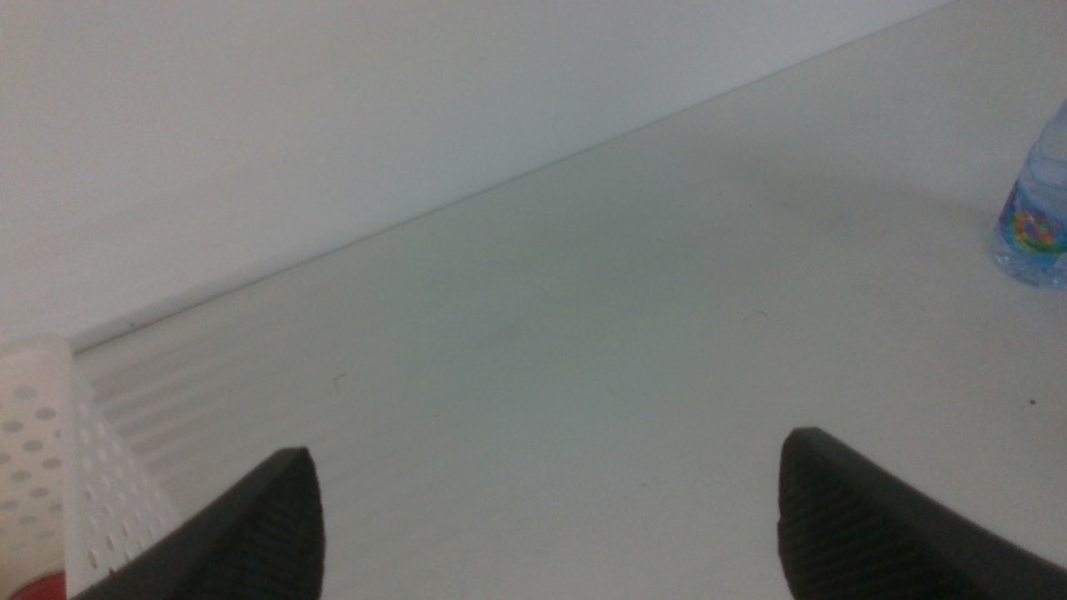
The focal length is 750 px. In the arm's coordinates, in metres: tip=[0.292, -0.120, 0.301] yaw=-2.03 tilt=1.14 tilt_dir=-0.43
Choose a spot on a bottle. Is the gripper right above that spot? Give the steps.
Bottle: at (1031, 224)
Spot straight below the gripper: below the image
Gap right in the image ≈ 0.277 m
Gap up in the image ≈ 0.283 m
Image right, in the arm's axes = (cos(yaw), sin(yaw)) = (cos(-2.03), sin(-2.03)) = (-0.443, -0.896)
Image up, in the arm's axes = (-sin(yaw), cos(yaw)) = (0.896, -0.443)
Move = gap right × image right + gap up × image up = 0.277 × (-0.443, -0.896) + 0.283 × (0.896, -0.443) = (0.131, -0.374) m
Goal = tip + move = (0.292, -0.120) + (0.131, -0.374) = (0.423, -0.494) m
Length of the move = √(0.131² + (-0.374)²) = 0.396 m
Lined up (within 0.02 m)? 0.396 ≥ 0.02, so no
